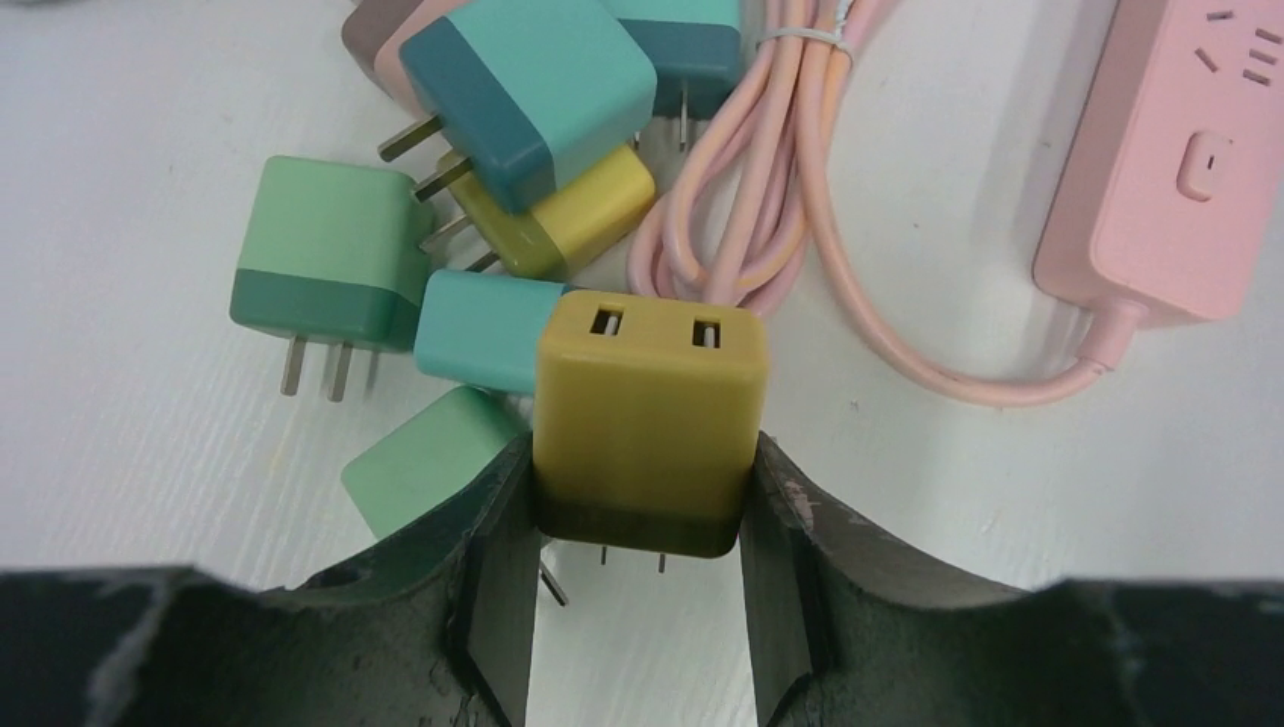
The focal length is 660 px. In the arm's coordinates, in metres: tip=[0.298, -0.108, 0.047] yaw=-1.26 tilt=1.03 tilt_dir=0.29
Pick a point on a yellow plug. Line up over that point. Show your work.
Yellow plug: at (648, 362)
Where the gripper would land: (643, 447)
Gap right in the image ≈ -0.001 m
Gap up in the image ≈ 0.013 m
Image right, in the arm's axes = (cos(yaw), sin(yaw)) = (cos(-1.26), sin(-1.26)) = (0.306, -0.952)
Image up, in the arm's axes = (-sin(yaw), cos(yaw)) = (0.952, 0.306)
Move = gap right * image right + gap up * image up = -0.001 * (0.306, -0.952) + 0.013 * (0.952, 0.306) = (0.012, 0.005) m
New position = tip + move = (0.298, -0.108) + (0.012, 0.005) = (0.310, -0.103) m
Distance to move = sqrt(0.012^2 + 0.005^2) = 0.013 m
Lined up before the move (within 0.02 m)? 0.013 < 0.02, so yes
